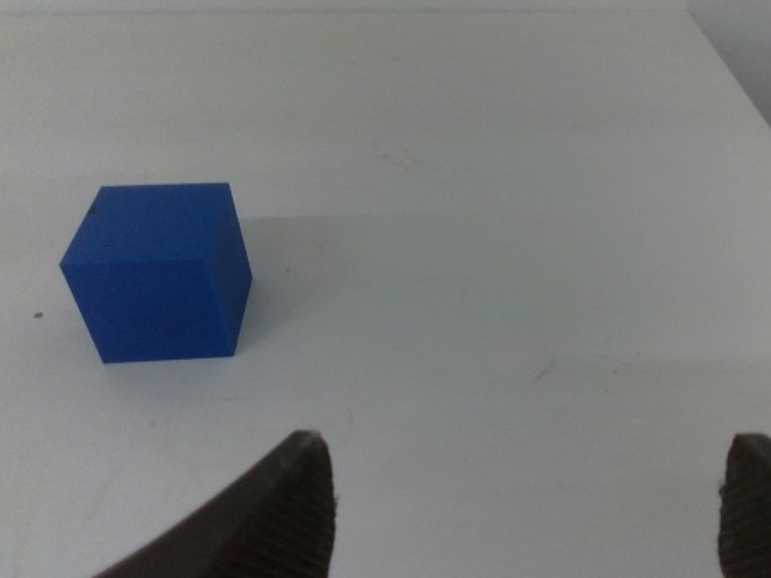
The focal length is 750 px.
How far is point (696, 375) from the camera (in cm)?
30.3
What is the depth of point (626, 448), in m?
0.274
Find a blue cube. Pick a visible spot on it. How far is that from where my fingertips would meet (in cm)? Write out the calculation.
Where the fingertips would meet: pixel (533, 480), depth ≈ 11.9 cm
Blue cube: pixel (155, 267), depth ≈ 27.3 cm
Forward = object depth - fingertip depth = 27.3 - 11.9 = 15.4 cm
Right of the fingertips ≈ -12.8 cm
Down from the fingertips ≈ -3.6 cm
Distance = √(forward² + right² + down²) = √(15.4² + (-12.8)² + (-3.6)²) = 20.3 cm
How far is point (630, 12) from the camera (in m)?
0.615
